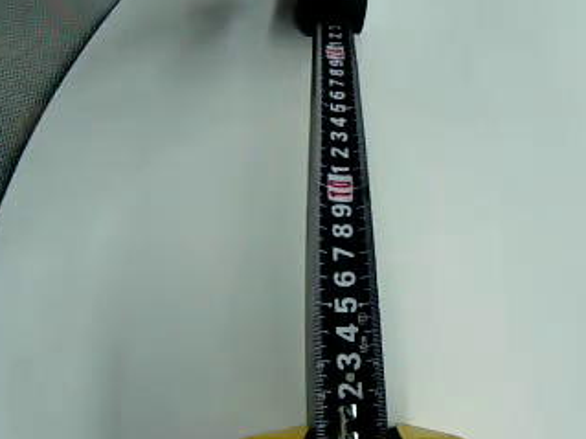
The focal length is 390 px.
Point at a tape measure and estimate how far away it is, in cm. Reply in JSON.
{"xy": [349, 414], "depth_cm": 11.2}
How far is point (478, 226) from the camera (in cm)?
16.4
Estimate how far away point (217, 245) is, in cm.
16.4
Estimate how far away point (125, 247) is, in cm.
16.6
